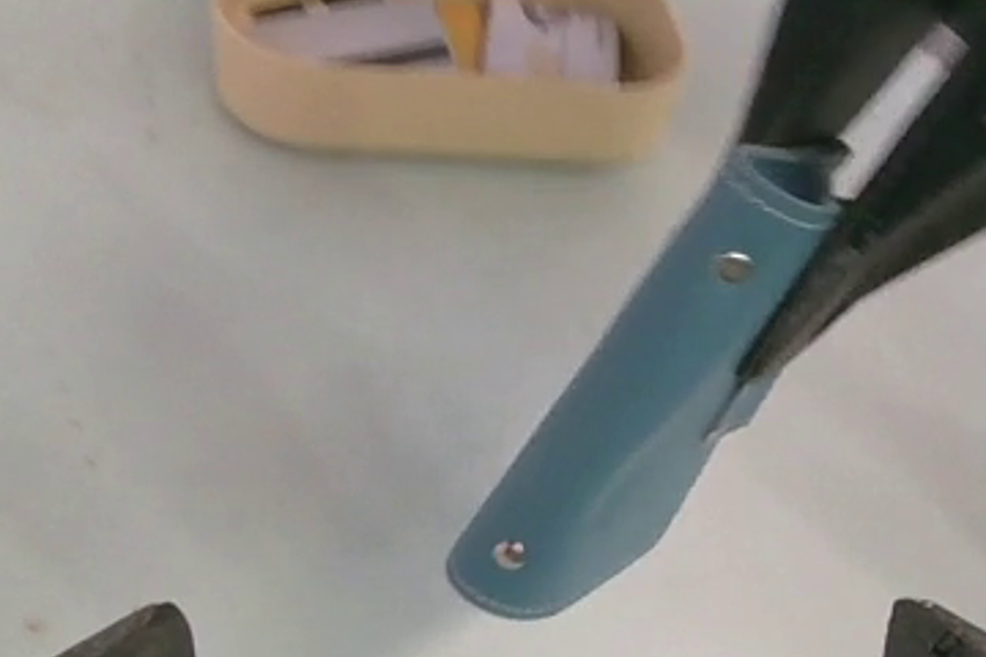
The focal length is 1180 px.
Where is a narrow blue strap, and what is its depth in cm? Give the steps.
Location: (590, 494)
Opposite edges: (506, 615), (835, 151)
Size in pixels = √((835 - 506)² + (615 - 151)²) = 569 px
True size ≈ 11.1 cm
Distance from the camera = focal length × true size / size in pixels = 1180 × 11.1 / 569 = 23.0 cm
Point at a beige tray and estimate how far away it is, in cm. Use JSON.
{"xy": [387, 110], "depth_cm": 44.1}
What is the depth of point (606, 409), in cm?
21.8
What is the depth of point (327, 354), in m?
0.399
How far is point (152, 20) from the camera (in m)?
0.484
